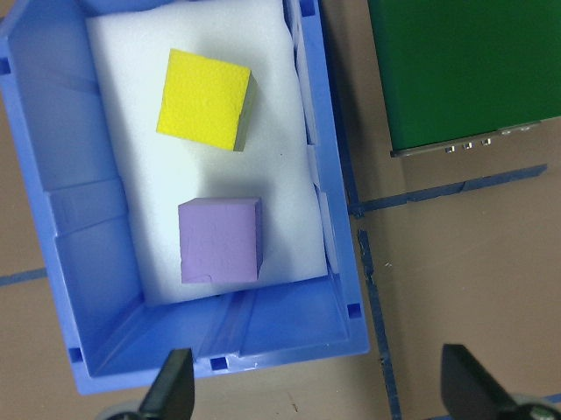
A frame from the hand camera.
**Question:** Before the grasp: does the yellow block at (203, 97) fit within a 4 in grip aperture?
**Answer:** Yes

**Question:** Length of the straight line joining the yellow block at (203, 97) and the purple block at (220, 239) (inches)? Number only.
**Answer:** 4.1

